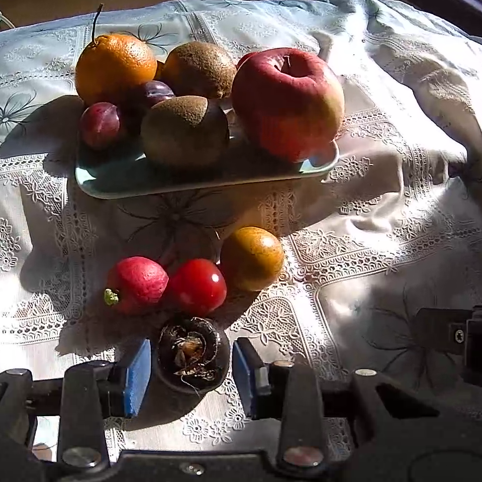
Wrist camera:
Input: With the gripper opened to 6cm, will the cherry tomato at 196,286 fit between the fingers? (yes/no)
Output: yes
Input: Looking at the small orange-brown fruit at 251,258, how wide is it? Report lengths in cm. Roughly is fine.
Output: 4cm
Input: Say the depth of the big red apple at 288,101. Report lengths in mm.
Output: 207mm
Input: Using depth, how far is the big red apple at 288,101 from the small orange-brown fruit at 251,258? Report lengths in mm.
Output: 97mm
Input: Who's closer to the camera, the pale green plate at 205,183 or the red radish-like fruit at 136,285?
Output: the red radish-like fruit
